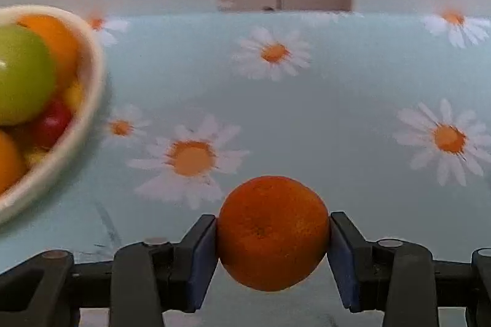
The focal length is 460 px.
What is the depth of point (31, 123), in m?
0.230
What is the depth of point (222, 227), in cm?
13.5
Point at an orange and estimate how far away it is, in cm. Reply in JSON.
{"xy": [271, 234], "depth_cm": 13.0}
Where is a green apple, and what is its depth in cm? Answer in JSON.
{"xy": [2, 68], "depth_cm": 19.5}
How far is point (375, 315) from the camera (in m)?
0.195
